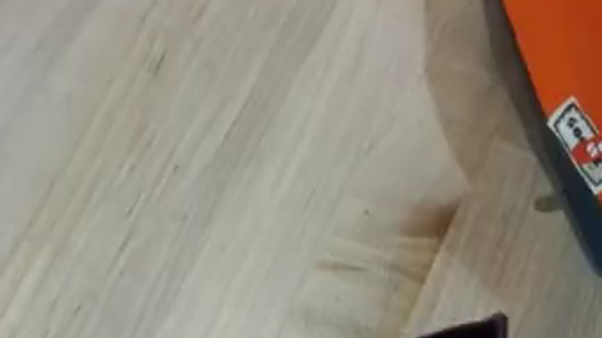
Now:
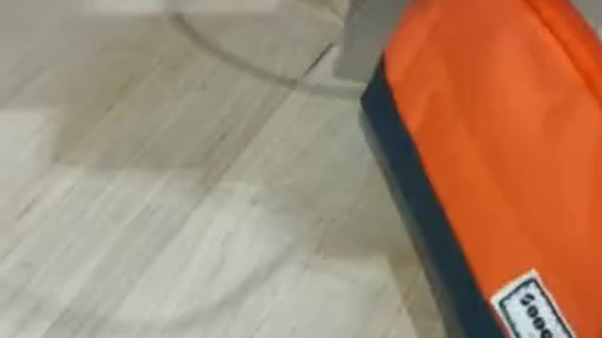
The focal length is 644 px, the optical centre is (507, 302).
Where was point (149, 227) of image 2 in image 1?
[297, 30]
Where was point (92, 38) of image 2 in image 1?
out of view
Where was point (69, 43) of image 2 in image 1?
out of view
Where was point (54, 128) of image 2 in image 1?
out of view
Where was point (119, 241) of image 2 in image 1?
[275, 43]
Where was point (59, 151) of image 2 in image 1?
out of view
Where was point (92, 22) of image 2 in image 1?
out of view
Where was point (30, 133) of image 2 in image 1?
out of view
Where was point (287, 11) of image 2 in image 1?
out of view
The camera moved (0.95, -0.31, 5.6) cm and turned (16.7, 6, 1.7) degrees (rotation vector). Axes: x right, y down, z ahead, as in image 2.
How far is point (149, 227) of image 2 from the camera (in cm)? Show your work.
In image 1: (297, 30)
Lens distortion: small
Without the rotation = (297, 30) rotated by (-16.7, -6, -1.7) degrees = (233, 233)
Disparity in x = 233 − 149 = 84 px
Pixels from centre = 233 − 507 = -274 px
Depth = (focal length × move right − pixels from centre × move ahead) / disparity = (644 × 0.95 − (-274) × 5.6) / 84 = (611.8 − (-1534.4)) / 84 = 2146.2 / 84 = 25.5 cm
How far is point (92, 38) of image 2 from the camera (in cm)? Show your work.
In image 1: out of view, so can't triangulate
Depth ≈ 29.8 cm
